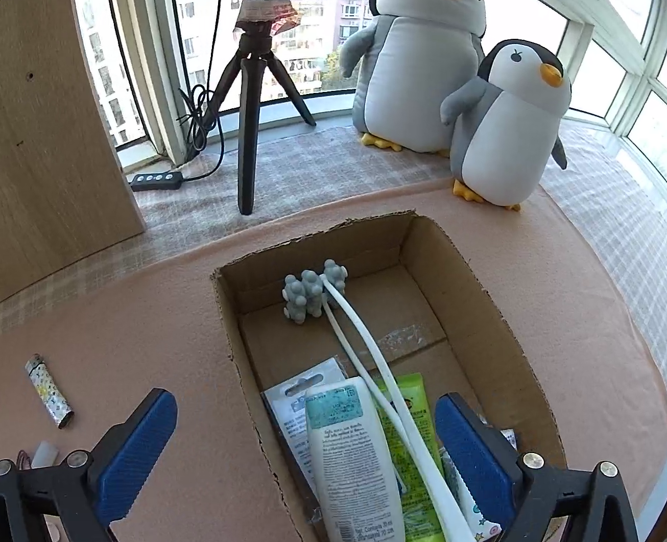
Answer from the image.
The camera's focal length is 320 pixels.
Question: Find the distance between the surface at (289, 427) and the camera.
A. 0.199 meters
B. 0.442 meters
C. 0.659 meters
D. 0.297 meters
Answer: A. 0.199 meters

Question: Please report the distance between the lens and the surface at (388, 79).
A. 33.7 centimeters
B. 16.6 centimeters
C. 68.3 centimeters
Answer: A. 33.7 centimeters

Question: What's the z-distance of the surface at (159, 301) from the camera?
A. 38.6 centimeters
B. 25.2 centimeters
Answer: B. 25.2 centimeters

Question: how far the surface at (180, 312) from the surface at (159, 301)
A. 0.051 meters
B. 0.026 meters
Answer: B. 0.026 meters

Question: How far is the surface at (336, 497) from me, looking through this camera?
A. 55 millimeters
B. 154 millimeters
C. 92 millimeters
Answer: B. 154 millimeters

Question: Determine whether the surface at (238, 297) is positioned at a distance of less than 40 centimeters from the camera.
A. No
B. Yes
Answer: B. Yes

